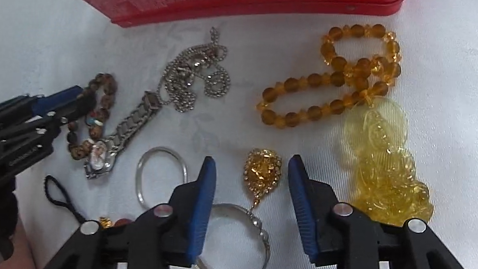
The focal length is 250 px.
Q1. The gold pendant at (262, 173) length? Give it in cm.
A1. 2.9

